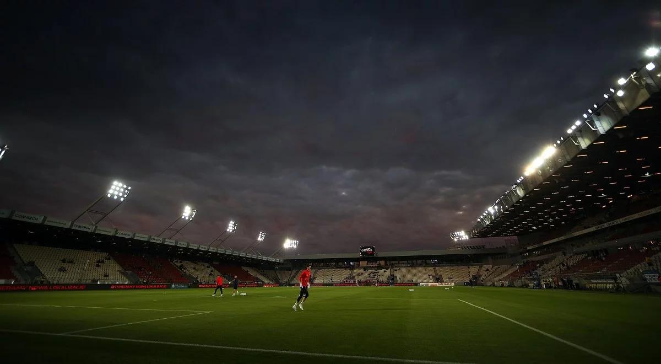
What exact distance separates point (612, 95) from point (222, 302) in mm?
31184

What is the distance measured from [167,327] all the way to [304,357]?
5.84 m

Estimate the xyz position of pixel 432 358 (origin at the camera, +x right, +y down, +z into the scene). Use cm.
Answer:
(191, 329, 533)

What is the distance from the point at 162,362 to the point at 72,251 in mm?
59388

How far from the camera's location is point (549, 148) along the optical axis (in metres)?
30.4

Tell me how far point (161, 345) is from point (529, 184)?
1717 inches

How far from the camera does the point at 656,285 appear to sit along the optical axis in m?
23.8

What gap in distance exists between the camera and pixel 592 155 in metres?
27.1

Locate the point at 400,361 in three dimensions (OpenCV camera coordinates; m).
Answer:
(1.27, 3.24, 5.16)

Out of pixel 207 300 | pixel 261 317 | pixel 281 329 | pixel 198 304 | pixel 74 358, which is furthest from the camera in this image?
pixel 207 300

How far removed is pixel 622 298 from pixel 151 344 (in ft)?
91.1

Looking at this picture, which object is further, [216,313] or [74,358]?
[216,313]

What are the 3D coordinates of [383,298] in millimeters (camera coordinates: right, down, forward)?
(4219, 9246, 22688)

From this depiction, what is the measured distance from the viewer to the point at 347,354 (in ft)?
18.4

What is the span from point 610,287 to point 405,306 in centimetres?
2736

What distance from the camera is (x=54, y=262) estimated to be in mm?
42594

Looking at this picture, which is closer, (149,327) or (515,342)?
(515,342)

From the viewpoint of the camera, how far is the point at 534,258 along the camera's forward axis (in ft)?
226

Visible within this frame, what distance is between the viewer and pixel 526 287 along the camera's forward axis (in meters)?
48.3

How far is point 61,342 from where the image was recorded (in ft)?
22.1

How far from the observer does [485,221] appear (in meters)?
60.4

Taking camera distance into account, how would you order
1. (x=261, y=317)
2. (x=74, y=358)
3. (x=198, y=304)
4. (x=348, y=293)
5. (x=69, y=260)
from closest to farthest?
(x=74, y=358) < (x=261, y=317) < (x=198, y=304) < (x=348, y=293) < (x=69, y=260)

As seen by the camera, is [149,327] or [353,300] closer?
[149,327]
